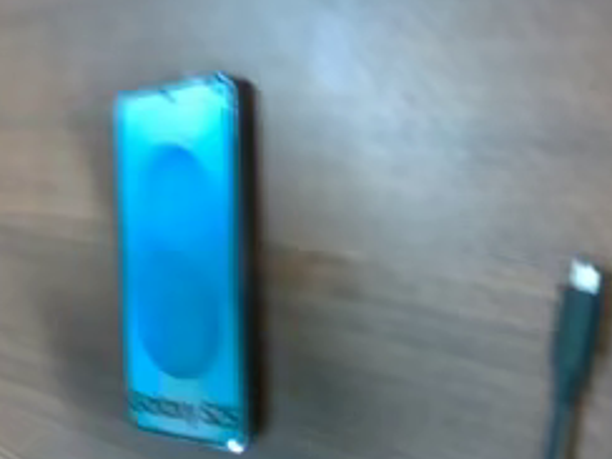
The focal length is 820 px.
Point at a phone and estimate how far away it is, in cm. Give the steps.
Pixel: (184, 129)
Edges: (181, 84), (190, 438)
Size in pixels = √((190 - 181)² + (438 - 84)²) = 354 px
Physical size ≈ 14.2 cm
Depth = focal length × physical size / size in pixels = 820 × 14.2 / 354 = 32.9 cm
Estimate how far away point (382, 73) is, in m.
0.281
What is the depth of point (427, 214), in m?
0.271
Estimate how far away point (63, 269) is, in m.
0.392
